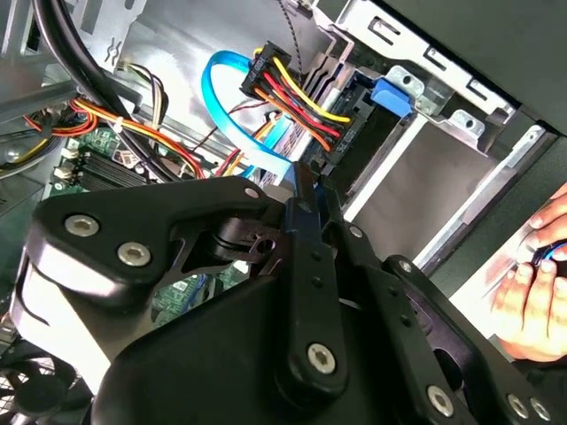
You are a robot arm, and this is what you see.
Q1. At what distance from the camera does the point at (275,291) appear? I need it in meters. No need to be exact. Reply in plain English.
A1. The distance between the lens and the point at (275,291) is 0.09 meters.

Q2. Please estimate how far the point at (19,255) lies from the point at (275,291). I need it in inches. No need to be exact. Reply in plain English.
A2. The point at (19,255) and the point at (275,291) sit about 15 inches from each other.

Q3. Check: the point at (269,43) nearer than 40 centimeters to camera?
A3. Yep

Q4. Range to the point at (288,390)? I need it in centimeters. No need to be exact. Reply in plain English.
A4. From where the picture was taken, the point at (288,390) is about 6 centimeters away.

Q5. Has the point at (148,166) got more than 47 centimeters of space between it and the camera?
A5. Nope

